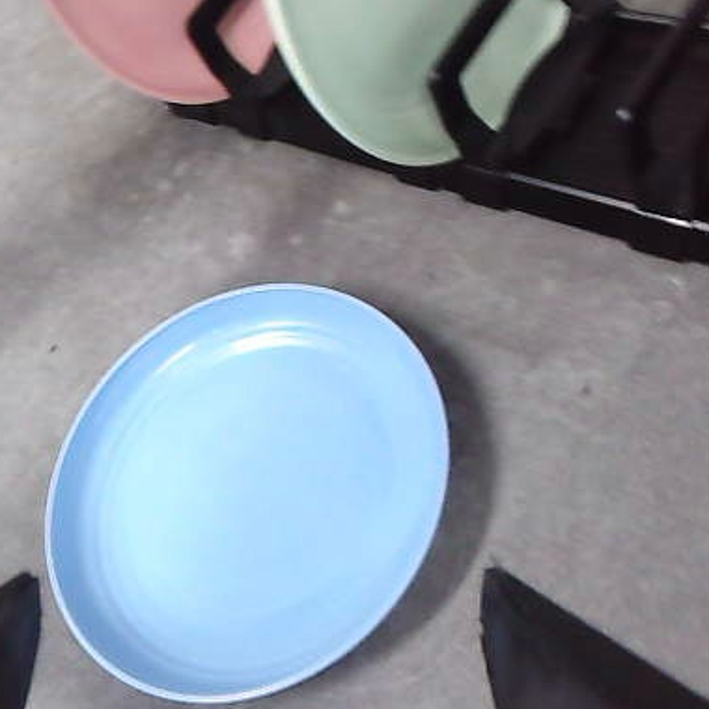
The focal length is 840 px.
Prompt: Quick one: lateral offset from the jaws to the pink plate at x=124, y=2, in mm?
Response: Left: 76 mm.

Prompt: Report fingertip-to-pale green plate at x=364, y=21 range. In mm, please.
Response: Approximately 325 mm.

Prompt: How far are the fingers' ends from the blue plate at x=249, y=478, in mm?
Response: Approximately 272 mm.

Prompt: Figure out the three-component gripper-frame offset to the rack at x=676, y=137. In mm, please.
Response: Right: 184 mm, up: 44 mm and forward: 285 mm.

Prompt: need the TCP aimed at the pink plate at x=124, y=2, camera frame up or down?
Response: Up.

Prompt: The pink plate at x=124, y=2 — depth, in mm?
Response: Approximately 480 mm.

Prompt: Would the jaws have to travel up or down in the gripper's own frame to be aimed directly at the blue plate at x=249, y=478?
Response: Down.

